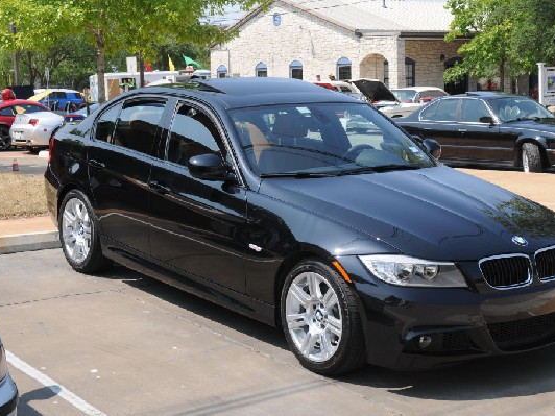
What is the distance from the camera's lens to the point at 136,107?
7.71 m

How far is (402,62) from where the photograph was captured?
49.9 metres

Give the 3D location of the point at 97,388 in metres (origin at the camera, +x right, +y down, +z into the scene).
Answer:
(-1.03, 1.03, 5.42)

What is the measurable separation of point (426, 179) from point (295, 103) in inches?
46.1

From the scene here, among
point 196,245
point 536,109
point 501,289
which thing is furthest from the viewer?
point 536,109

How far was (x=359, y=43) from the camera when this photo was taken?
51.0m

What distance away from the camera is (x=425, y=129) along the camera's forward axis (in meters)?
18.0

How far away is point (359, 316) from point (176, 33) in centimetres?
2016

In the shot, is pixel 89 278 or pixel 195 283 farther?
pixel 89 278

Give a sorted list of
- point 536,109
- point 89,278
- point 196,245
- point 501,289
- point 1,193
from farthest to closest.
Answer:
point 536,109 > point 1,193 > point 89,278 > point 196,245 > point 501,289

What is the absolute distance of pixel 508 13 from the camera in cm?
4322

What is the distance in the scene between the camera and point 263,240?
19.5 feet

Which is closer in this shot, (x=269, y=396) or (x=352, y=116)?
(x=269, y=396)

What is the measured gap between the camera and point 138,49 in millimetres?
23684

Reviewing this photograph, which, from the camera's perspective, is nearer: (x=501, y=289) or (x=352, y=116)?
(x=501, y=289)

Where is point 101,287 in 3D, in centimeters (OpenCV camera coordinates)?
(-146, 66, 791)

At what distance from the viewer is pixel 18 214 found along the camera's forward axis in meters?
11.4

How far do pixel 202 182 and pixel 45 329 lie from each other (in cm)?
151

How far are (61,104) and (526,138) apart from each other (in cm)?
4212

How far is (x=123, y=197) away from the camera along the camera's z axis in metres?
7.42

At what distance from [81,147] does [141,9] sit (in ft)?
47.0

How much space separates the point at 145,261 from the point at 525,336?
3034mm

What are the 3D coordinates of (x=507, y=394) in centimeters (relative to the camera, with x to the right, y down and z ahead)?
(128, 104, 527)
